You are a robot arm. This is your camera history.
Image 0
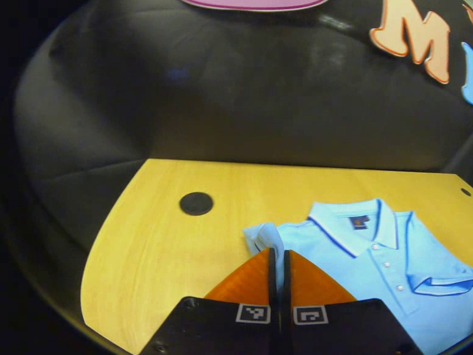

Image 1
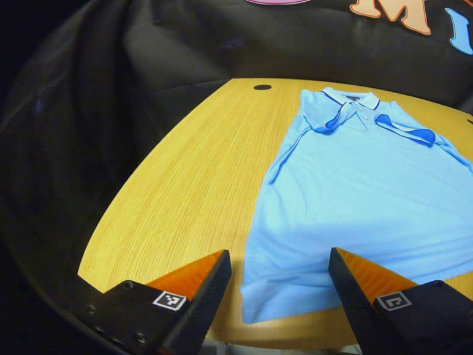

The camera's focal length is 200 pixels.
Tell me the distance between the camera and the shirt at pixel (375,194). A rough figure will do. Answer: about 0.19 m
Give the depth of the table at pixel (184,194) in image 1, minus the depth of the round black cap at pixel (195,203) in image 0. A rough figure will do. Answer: -0.05 m
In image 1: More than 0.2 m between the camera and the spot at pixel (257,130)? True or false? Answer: true
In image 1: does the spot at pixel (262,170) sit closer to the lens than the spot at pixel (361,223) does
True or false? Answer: false
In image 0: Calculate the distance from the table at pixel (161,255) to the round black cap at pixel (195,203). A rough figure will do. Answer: about 0.10 m
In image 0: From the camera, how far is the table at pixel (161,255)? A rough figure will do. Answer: about 0.21 m
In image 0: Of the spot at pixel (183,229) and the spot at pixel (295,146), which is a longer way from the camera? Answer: the spot at pixel (295,146)
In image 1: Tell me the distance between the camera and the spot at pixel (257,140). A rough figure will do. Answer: about 0.30 m
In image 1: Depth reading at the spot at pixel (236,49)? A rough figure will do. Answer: about 0.53 m
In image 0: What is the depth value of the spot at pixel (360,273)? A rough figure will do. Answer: about 0.18 m
